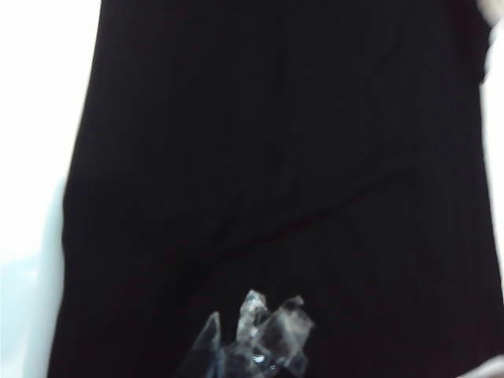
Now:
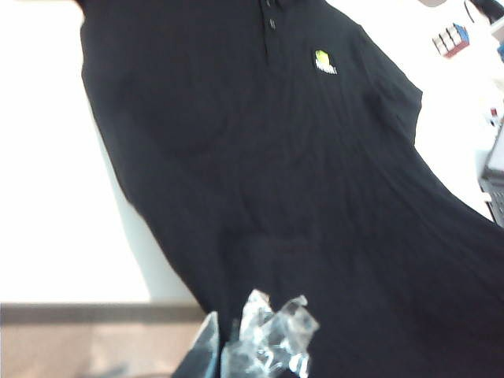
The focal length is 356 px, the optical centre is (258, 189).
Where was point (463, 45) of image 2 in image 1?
out of view
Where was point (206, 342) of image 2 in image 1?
on the gripper
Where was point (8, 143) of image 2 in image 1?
out of view
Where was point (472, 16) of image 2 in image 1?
out of view
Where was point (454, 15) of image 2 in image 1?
out of view
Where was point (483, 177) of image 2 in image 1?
out of view
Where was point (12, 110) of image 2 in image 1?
out of view
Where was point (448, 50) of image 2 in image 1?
out of view
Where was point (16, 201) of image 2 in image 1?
out of view
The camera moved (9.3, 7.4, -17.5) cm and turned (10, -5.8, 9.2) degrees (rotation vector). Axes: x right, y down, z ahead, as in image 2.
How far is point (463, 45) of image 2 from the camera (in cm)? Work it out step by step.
Same point in image 1: out of view, so can't triangulate
Estimated depth ≈ 86.6 cm
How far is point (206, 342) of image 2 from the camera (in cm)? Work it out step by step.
Same point in image 1: it moves with the camera, so can't triangulate
Estimated depth ≈ 8.5 cm
